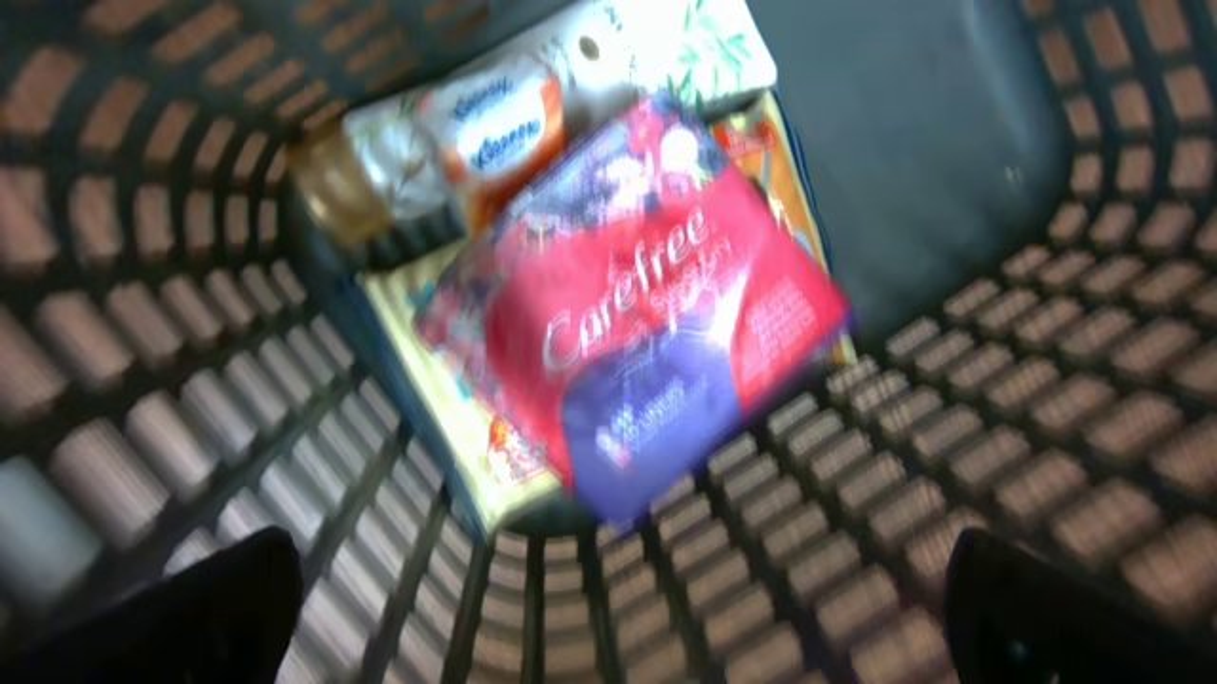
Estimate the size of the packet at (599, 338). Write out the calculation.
Actual size ≈ 12.3 cm
Edges: (512, 421), (756, 192)
Size in pixels = √((756 − 512)² + (421 − 192)²) = 335 px
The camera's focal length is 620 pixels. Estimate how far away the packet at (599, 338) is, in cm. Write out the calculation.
Depth = focal length × actual size / size in pixels = 620 × 12.3 / 335 = 22.8 cm
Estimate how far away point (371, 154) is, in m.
0.24
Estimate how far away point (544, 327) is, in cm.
21.8
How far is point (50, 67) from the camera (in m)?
0.14
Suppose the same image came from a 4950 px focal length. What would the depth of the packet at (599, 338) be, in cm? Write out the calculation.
Depth = focal length × actual size / size in pixels = 4950 × 12.3 / 335 = 181.7 cm
